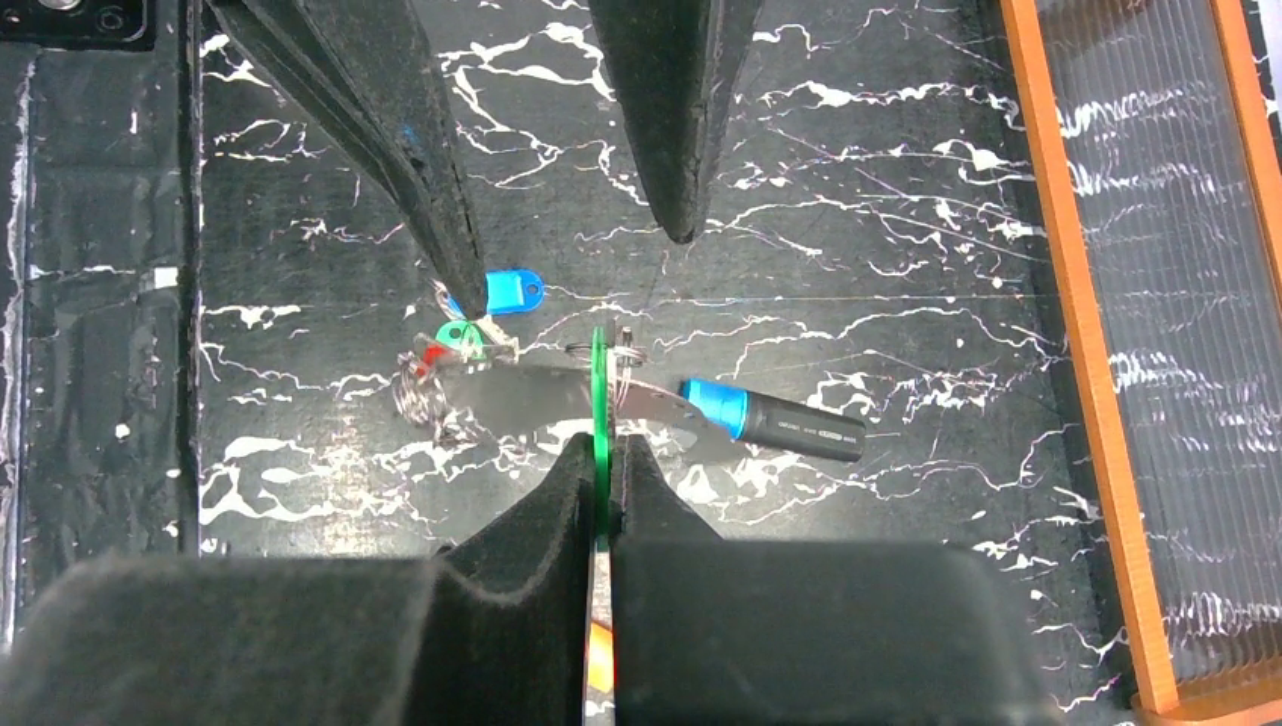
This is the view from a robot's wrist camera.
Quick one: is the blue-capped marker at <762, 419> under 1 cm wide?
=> No.
